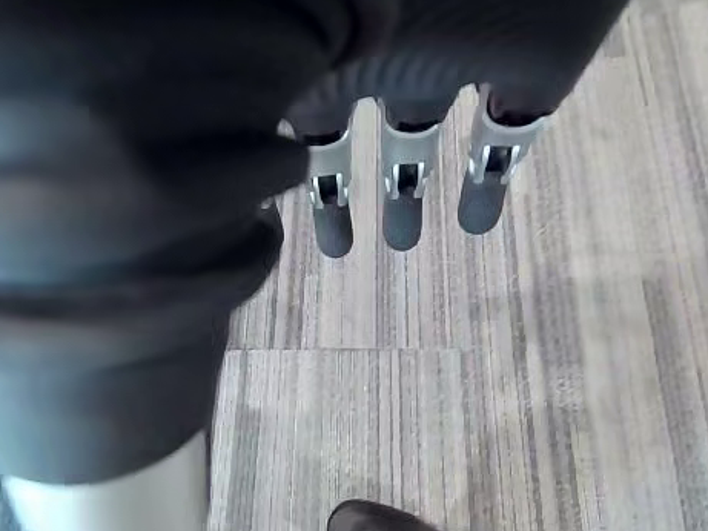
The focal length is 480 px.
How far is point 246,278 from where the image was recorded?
7.5cm

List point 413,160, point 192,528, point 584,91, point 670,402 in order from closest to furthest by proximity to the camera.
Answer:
point 192,528
point 413,160
point 670,402
point 584,91

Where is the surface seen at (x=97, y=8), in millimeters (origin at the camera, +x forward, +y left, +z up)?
(49, 26, 26)

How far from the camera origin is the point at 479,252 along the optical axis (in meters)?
0.616

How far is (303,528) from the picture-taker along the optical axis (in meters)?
0.523

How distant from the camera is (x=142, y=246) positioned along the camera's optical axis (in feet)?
0.203

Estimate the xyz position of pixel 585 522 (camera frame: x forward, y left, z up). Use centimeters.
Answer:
(49.0, -23.0, -25.7)

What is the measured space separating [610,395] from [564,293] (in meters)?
0.120

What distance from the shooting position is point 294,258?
0.638 meters

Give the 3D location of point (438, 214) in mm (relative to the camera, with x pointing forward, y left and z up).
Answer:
(642, -107, 65)

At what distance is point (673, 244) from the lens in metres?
0.594

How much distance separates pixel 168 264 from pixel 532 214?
0.615 metres

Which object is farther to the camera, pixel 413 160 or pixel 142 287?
pixel 413 160

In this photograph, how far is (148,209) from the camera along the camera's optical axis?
0.060m

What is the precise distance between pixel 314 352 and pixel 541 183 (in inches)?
13.99

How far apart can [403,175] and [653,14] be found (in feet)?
2.426

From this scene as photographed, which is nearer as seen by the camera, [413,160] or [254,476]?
[413,160]

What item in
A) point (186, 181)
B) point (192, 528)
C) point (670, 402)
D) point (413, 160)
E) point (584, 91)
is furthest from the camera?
point (584, 91)

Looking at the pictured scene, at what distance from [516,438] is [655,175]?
361 millimetres

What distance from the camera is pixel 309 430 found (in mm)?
556

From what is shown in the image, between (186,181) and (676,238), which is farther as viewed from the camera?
(676,238)

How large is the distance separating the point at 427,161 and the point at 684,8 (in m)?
0.759

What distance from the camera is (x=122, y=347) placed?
0.215ft
